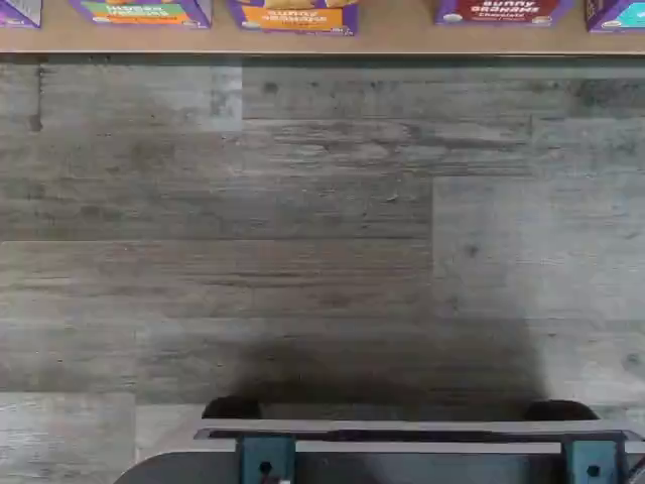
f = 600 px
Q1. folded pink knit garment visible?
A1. No.

